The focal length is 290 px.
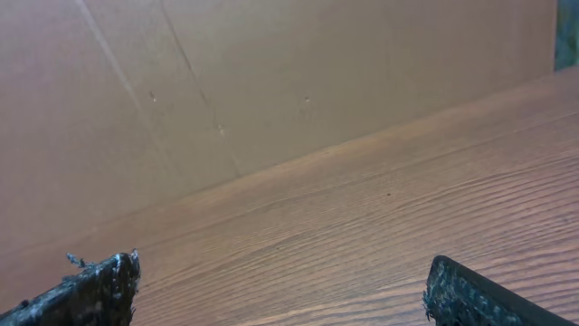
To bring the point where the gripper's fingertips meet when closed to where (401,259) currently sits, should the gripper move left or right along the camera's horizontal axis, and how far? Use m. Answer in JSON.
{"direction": "right", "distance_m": 0.122}

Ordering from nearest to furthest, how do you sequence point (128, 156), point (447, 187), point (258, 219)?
point (447, 187) → point (258, 219) → point (128, 156)

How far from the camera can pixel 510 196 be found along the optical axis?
13.03 inches

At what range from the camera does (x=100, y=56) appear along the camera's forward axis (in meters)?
0.566

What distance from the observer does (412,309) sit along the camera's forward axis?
0.854ft

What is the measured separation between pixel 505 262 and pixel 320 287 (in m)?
0.177

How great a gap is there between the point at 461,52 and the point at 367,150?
0.855ft

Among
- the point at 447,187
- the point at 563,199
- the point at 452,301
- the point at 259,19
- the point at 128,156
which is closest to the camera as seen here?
the point at 452,301

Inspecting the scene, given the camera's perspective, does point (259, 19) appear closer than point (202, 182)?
Yes

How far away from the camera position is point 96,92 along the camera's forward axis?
59.3 centimetres

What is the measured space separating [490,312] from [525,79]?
691mm

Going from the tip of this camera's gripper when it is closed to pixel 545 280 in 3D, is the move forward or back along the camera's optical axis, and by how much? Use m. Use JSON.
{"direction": "forward", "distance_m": 0.146}

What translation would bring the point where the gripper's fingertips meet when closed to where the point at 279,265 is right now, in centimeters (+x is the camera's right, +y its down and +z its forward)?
(-1.0, 9.6, 27.5)

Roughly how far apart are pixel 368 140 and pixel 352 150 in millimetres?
43

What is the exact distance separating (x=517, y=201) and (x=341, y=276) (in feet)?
0.698

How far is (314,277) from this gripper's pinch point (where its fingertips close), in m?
0.259

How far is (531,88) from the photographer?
21.21 inches

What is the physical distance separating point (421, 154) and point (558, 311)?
0.285 meters

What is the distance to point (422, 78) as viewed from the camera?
1.888ft

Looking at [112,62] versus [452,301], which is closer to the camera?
[452,301]

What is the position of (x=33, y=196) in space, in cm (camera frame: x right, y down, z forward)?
(-60.5, 8.2, 69.2)

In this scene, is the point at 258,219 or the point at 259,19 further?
the point at 259,19

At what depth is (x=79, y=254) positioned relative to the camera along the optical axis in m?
0.614

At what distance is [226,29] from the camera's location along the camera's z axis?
54.3 cm

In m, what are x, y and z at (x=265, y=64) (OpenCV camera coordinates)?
(-0.041, -0.187, 0.568)

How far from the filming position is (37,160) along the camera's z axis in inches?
25.78

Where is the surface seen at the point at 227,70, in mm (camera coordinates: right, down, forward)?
(-116, -179, 573)
